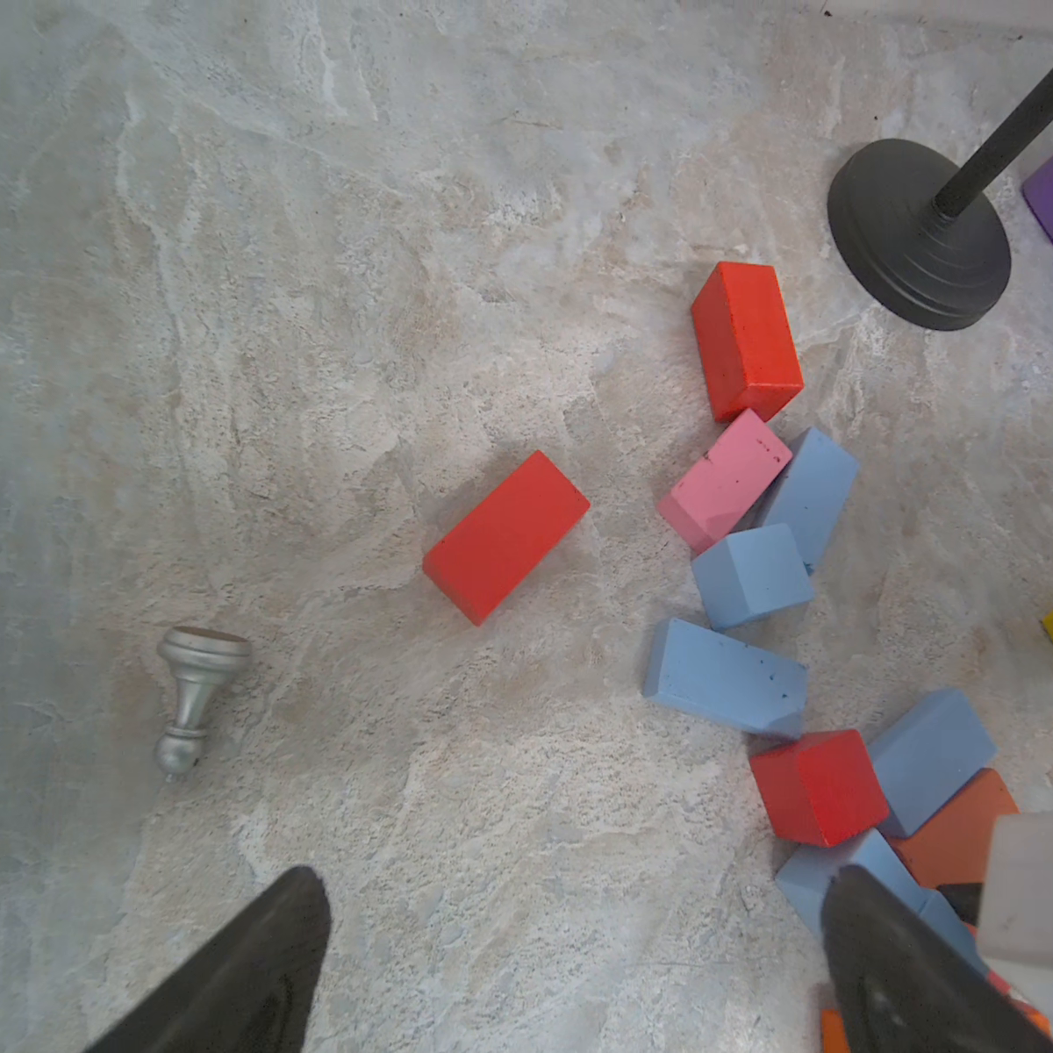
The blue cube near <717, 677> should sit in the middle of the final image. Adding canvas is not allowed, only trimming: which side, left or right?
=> left
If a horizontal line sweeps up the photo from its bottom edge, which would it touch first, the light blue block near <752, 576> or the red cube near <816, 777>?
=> the red cube
